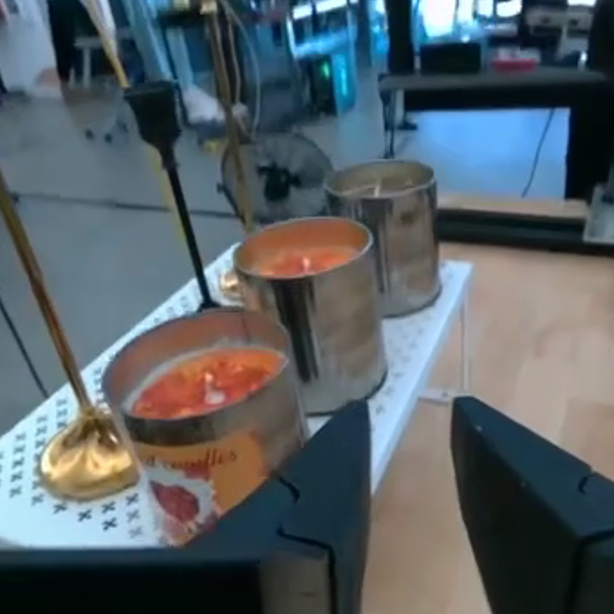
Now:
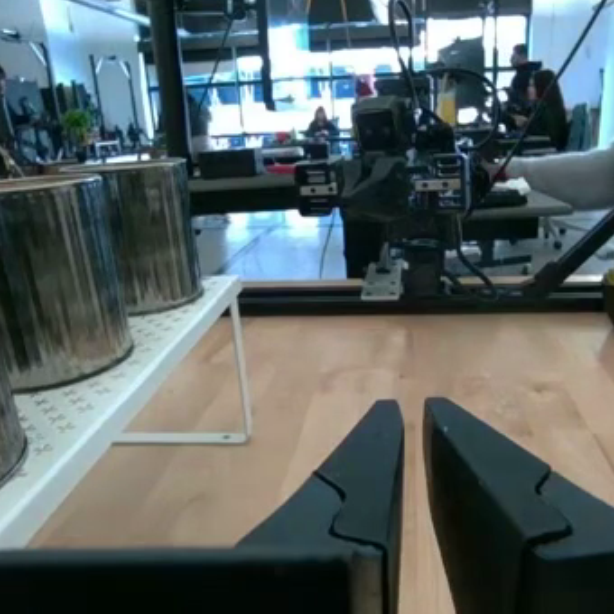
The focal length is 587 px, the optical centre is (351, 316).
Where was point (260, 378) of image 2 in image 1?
[475, 327]
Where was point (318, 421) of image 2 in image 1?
[529, 390]
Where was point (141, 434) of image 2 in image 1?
hidden
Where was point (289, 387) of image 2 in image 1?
[503, 343]
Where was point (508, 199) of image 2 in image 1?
out of view
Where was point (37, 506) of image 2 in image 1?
hidden
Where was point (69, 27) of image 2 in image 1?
out of view
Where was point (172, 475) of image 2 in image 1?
hidden
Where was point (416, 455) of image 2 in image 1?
out of view
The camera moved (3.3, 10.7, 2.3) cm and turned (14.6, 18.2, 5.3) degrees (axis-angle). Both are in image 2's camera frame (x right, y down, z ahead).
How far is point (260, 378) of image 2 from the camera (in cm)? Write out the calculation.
Match in image 1: (475, 327)
Lens distortion: small
Without the rotation = (475, 327) rotated by (-14.6, -18.2, -5.3) degrees = (294, 477)
Shift in y = 477 − 378 = 99 px
Pixels from centre = 477 − 316 = 161 px
Depth = (focal length × move down − pixels from centre × move ahead) ÷ shift = (587 × 10.7 − 161 × 2.3) ÷ 99 = (6280.9 − 370.3) ÷ 99 = 5910.6 ÷ 99 = 59.7 cm
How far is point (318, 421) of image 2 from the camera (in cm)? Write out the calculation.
Match in image 1: (529, 390)
Lens distortion: small
Without the rotation = (529, 390) rotated by (-14.6, -18.2, -5.3) degrees = (355, 535)
Shift in y = 535 − 421 = 114 px
Pixels from centre = 535 − 316 = 219 px
Depth = (focal length × move down − pixels from centre × move ahead) ÷ shift = (587 × 10.7 − 219 × 2.3) ÷ 114 = (6280.9 − 503.7) ÷ 114 = 5777.2 ÷ 114 = 50.7 cm
